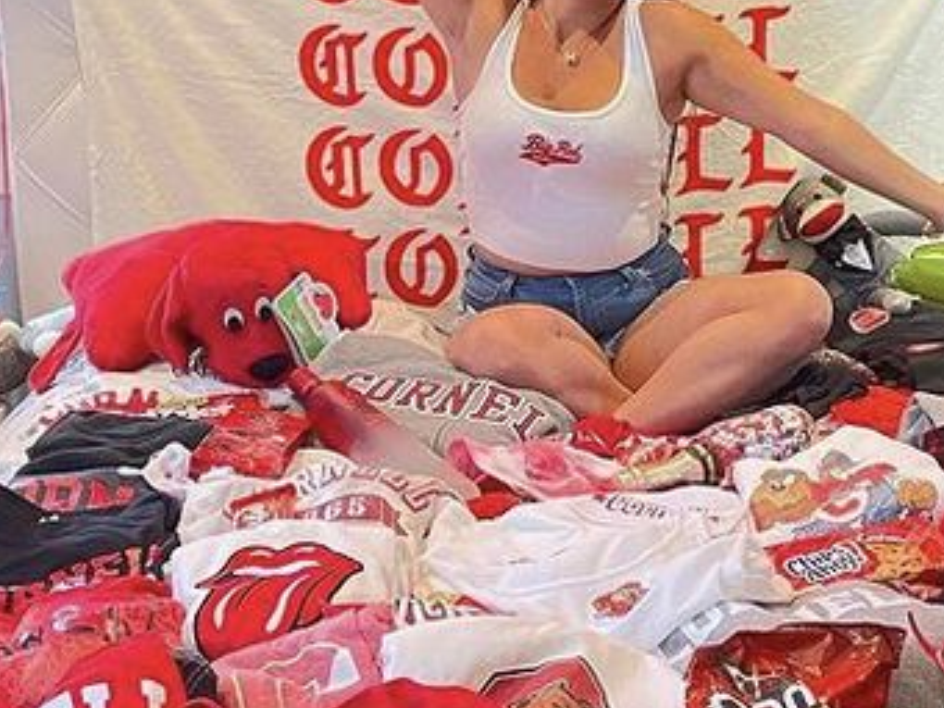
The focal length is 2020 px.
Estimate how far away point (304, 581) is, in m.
1.818
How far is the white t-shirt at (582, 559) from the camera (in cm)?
188.5
